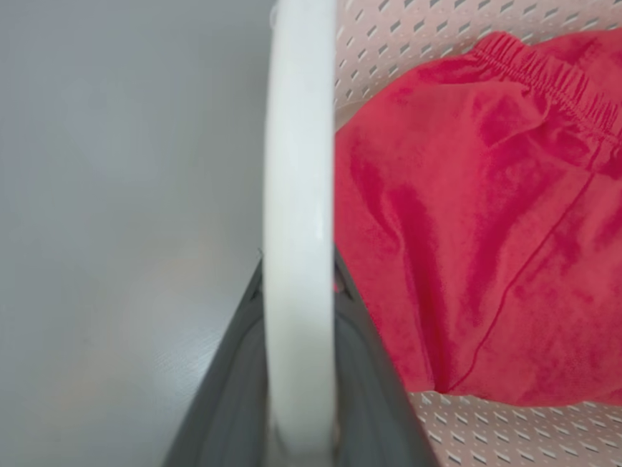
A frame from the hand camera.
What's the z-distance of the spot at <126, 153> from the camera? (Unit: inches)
9.4 in

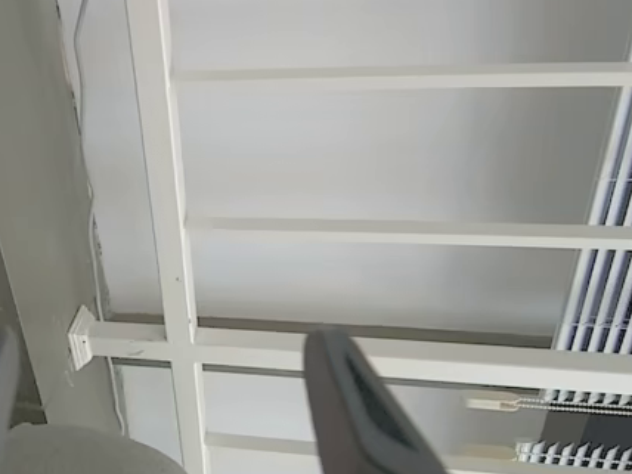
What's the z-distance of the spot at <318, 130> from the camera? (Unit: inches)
43.1 in

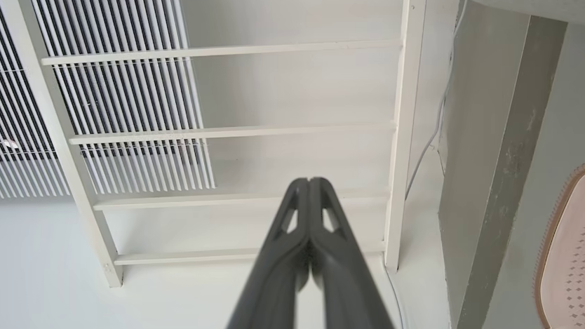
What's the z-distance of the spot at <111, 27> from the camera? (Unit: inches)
30.1 in

